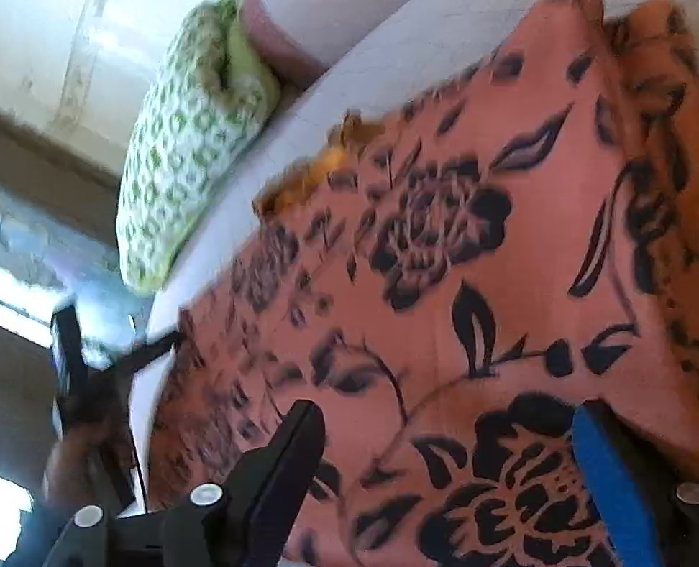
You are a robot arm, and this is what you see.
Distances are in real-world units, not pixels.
d(point (461,336), point (481,116)): 95 mm
lens-to-point (481,116) distance: 172 mm
nearer to lens (point (461,336) / point (484,120)): point (461,336)
point (367,330) observed depth: 188 mm
depth to point (498,463): 116 mm
